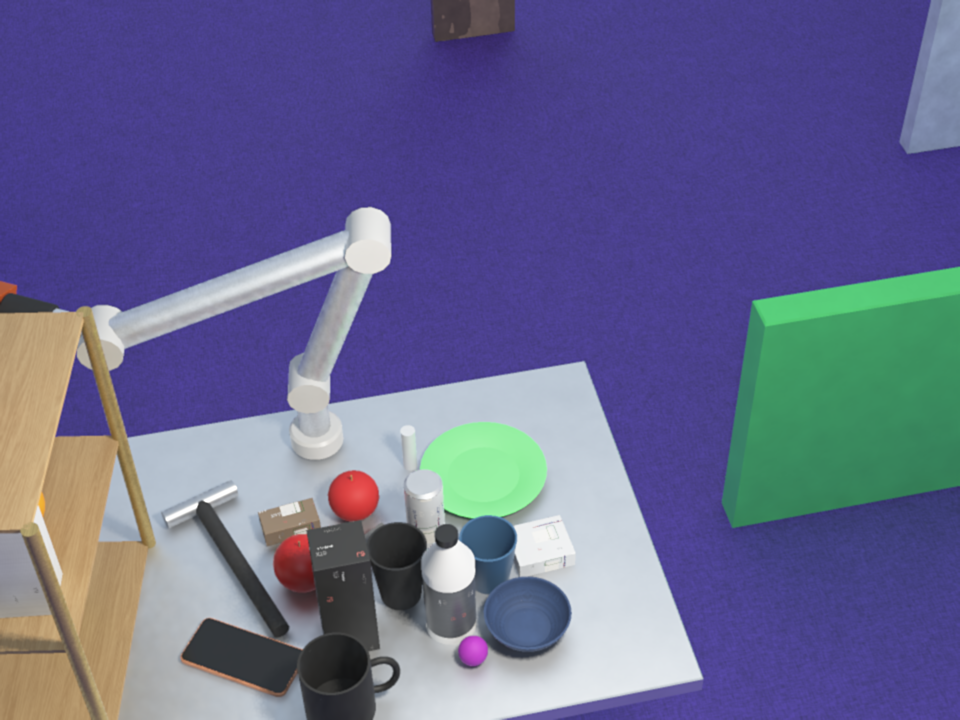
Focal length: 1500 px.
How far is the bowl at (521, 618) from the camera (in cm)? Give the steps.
Real span: about 10.8 cm
Endpoints: (499, 641), (555, 585)
Span in the image = sqrt((555 - 499)^2 + (641 - 585)^2) = 79 px
Depth = focal length * real span / span in the image = 1500 * 10.8 / 79 = 205.1 cm
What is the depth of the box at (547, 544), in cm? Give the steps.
Real span: about 7.7 cm
Endpoints: (515, 552), (569, 539)
Span in the image = sqrt((569 - 515)^2 + (552 - 539)^2) = 56 px
Depth = focal length * real span / span in the image = 1500 * 7.7 / 56 = 206.2 cm
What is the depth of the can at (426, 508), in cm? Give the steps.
Real span: about 5.0 cm
Endpoints: (406, 510), (443, 507)
Span in the image = sqrt((443 - 406)^2 + (510 - 507)^2) = 37 px
Depth = focal length * real span / span in the image = 1500 * 5.0 / 37 = 202.7 cm
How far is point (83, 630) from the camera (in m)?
2.033
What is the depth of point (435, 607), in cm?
196.2
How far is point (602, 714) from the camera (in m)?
2.995
